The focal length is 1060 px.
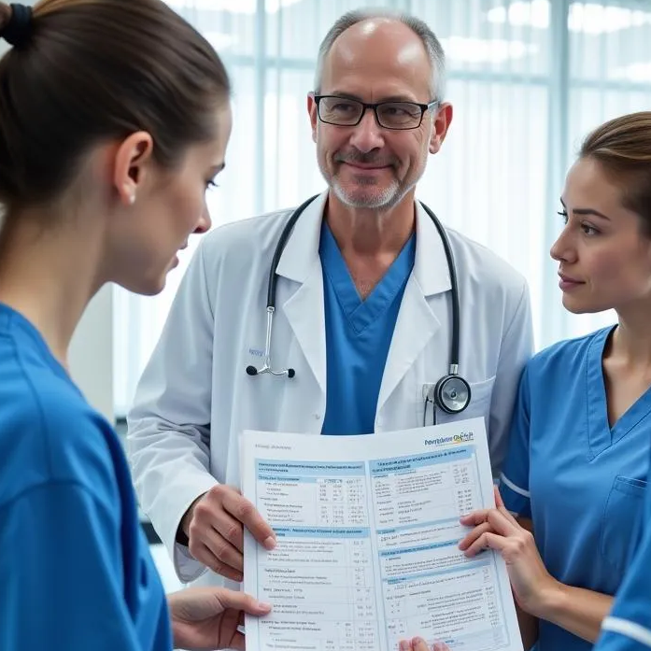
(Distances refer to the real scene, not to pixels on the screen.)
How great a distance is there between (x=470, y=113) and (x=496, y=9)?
1.80ft

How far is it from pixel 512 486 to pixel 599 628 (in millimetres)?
303

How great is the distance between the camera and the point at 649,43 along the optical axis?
5.75 meters

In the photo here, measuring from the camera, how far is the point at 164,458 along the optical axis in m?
1.63

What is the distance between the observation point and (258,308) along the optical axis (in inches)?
66.4

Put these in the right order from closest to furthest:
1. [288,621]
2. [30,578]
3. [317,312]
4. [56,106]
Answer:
[30,578] → [56,106] → [288,621] → [317,312]

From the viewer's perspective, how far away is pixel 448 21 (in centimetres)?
521

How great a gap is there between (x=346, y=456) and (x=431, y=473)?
11 centimetres

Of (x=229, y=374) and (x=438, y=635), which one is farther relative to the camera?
(x=229, y=374)

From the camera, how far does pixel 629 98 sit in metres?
5.77

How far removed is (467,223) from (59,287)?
455 cm

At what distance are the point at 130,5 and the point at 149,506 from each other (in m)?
0.87

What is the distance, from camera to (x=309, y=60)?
16.0 ft

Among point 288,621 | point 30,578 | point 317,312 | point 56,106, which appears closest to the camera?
point 30,578

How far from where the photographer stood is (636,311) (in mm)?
1516

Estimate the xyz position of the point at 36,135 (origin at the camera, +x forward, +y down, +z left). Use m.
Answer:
(0.87, -0.15, 0.23)

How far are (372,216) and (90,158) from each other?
0.89m

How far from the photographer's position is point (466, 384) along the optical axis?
1.60m

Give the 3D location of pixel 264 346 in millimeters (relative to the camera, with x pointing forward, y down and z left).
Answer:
(1650, 32, 94)

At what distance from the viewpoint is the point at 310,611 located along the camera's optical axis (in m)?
1.33

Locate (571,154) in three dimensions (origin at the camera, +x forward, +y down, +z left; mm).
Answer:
(5587, -910, -1307)

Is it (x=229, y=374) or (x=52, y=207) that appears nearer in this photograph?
(x=52, y=207)

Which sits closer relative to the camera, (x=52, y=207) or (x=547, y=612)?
(x=52, y=207)
